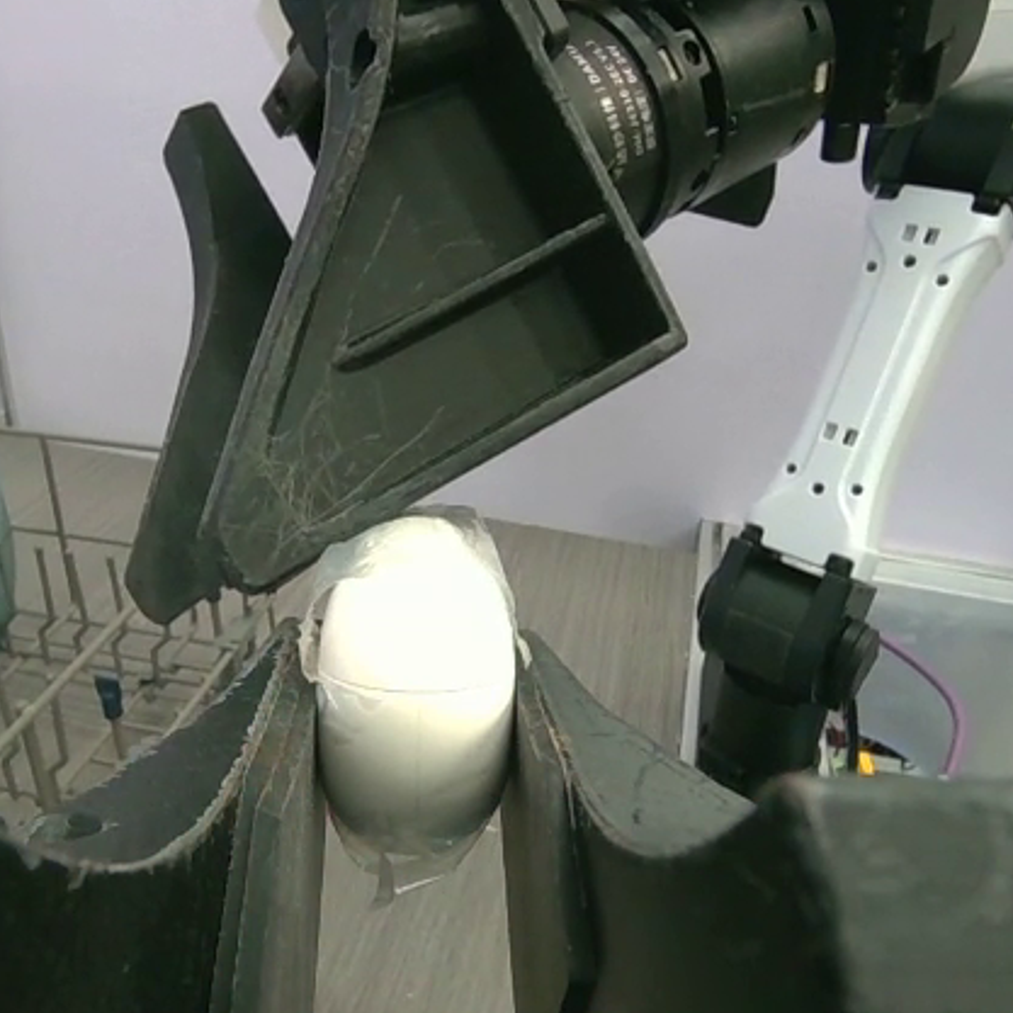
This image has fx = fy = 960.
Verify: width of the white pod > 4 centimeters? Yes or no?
no
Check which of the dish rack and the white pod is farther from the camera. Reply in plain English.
The farther one is the dish rack.
